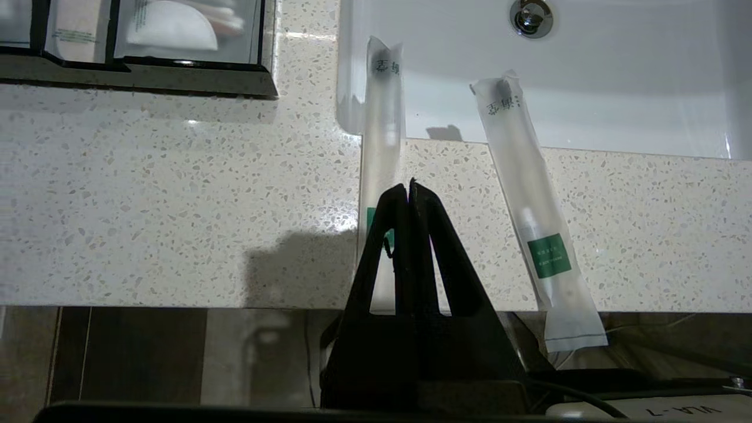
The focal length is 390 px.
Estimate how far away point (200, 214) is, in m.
0.269
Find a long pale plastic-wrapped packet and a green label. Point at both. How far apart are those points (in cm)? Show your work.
Long pale plastic-wrapped packet: pixel (576, 332), depth ≈ 27.7 cm
Green label: pixel (547, 247), depth ≈ 27.8 cm
Gap across the image ≈ 6.5 cm
Depth gap = 27.8 - 27.7 = 0.1 cm
Total distance = sqrt(gap across the image^2 + depth gap^2) = sqrt(6.5^2 + 0.1^2) = 6.5 cm
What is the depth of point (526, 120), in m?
0.285
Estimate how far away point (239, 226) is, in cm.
27.1
